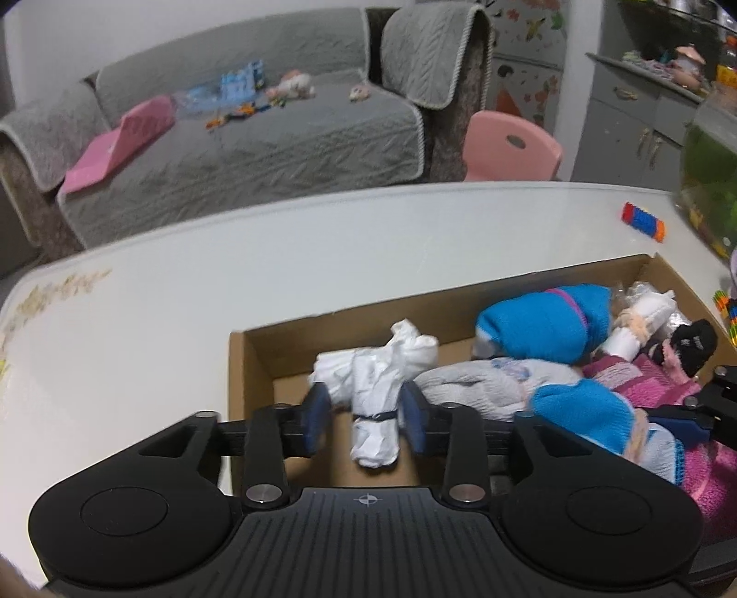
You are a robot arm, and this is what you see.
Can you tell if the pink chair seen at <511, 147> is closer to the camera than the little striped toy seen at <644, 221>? No
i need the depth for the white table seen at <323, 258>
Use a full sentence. The white table seen at <323, 258> sits 28.0 cm from the camera.
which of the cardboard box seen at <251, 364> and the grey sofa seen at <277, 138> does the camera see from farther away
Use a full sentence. Between the cardboard box seen at <251, 364> and the grey sofa seen at <277, 138>, the greater distance from the camera belongs to the grey sofa.
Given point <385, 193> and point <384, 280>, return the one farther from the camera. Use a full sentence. For point <385, 193> versus point <384, 280>, the deeper object is point <385, 193>.
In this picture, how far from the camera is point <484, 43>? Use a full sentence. Along the camera's viewing axis, point <484, 43> is 71.3 cm out.
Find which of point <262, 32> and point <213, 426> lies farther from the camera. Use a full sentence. Of the pair point <262, 32> and point <213, 426>, the one farther out is point <262, 32>.
